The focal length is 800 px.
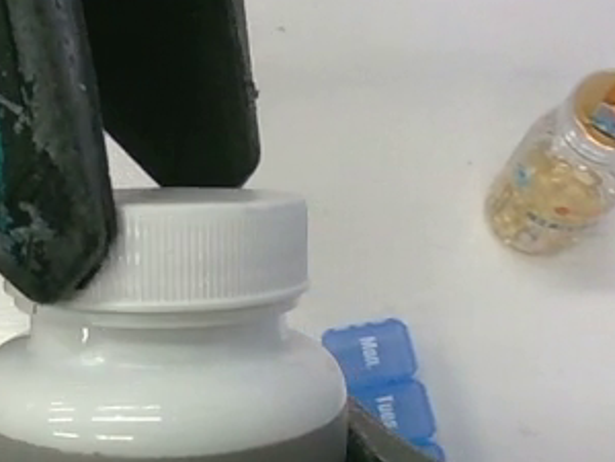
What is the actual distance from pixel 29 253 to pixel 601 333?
1.209ft

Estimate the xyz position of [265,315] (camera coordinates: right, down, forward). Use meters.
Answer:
(-0.005, 0.010, 0.093)

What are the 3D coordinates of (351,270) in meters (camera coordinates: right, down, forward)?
(0.021, 0.020, 0.405)

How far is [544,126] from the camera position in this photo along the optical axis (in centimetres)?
37.0

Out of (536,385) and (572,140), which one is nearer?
(572,140)

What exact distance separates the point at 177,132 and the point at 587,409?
0.324 m

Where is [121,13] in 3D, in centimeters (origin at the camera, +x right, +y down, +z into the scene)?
(-2.7, -3.1, 11.4)

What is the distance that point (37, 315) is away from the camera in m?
0.091

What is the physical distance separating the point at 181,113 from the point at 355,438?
0.052 m

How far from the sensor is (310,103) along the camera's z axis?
1.460 feet

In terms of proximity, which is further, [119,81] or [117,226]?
[119,81]

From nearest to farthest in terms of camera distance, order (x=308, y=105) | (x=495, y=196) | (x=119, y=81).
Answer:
(x=119, y=81)
(x=495, y=196)
(x=308, y=105)

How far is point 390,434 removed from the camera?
0.375 ft

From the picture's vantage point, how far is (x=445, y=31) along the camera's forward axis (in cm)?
47.4

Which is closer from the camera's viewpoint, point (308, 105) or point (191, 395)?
point (191, 395)

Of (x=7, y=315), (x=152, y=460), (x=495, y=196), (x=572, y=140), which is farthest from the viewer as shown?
(x=495, y=196)

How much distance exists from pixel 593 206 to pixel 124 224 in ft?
1.057

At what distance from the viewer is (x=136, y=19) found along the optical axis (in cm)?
11.4

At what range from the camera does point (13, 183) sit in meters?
0.079

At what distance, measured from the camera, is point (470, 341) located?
0.397 meters

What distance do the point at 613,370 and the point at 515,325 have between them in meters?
0.049

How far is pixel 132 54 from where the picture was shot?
116mm

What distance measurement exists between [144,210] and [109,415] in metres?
0.023
